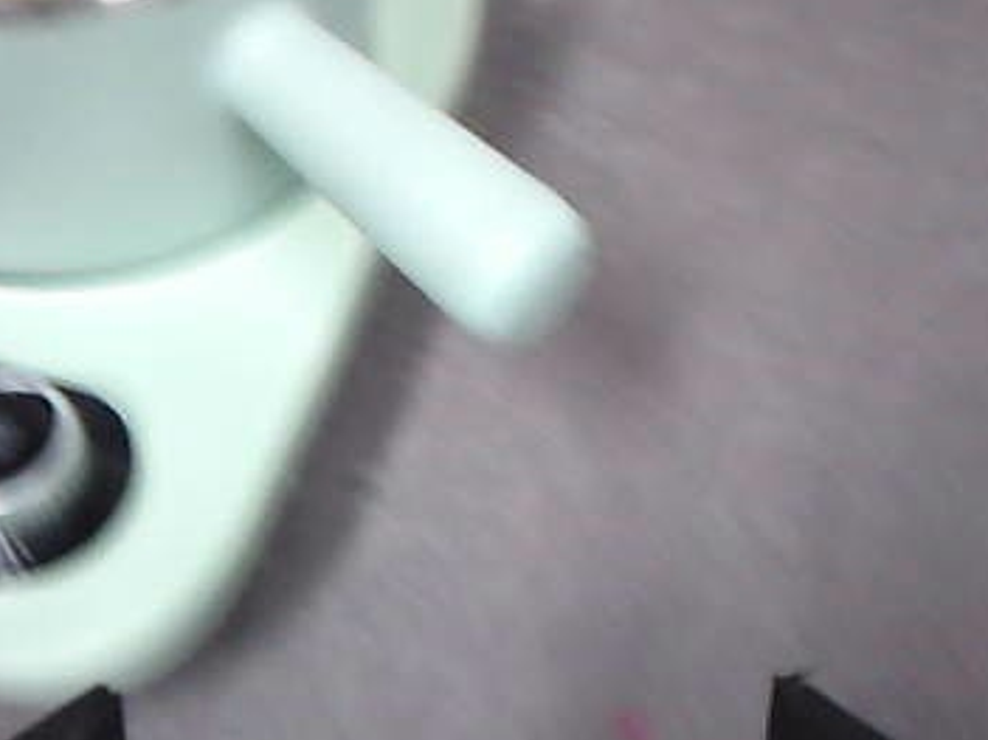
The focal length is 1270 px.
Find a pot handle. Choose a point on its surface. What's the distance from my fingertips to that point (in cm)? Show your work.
Where the fingertips would meet: at (454, 725), depth ~ 12.3 cm
Pot handle: at (457, 215), depth ~ 24.1 cm
Ahead = object depth - fingertip depth = 24.1 - 12.3 = 11.8 cm
Right of the fingertips ~ 0.1 cm
Down from the fingertips ~ -6.9 cm
Distance = sqrt(ahead**2 + right**2 + down**2) = sqrt(11.8**2 + 0.1**2 + (-6.9)**2) = 13.7 cm
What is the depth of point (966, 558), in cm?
34.5
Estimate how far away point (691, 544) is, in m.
0.343
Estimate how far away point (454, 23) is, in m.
0.360
